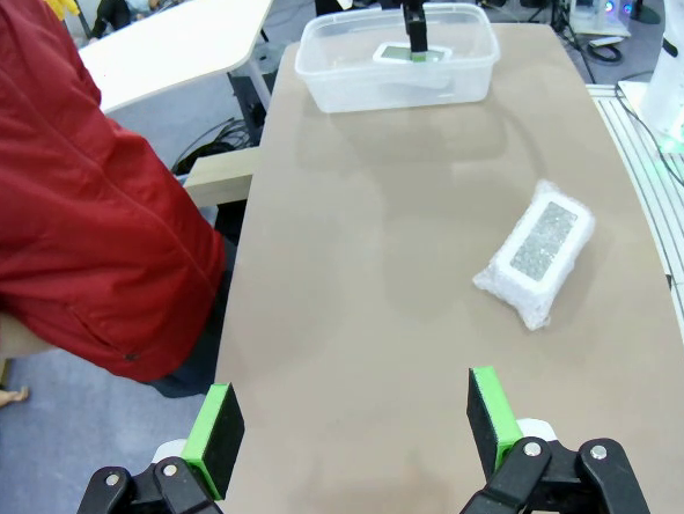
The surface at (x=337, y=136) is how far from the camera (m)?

about 0.68 m

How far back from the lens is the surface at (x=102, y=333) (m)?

about 0.48 m

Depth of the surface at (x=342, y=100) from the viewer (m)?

about 0.67 m

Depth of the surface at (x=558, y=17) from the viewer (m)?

about 1.90 m

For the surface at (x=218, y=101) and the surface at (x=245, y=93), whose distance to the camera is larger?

the surface at (x=218, y=101)

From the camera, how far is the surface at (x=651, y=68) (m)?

about 1.86 m

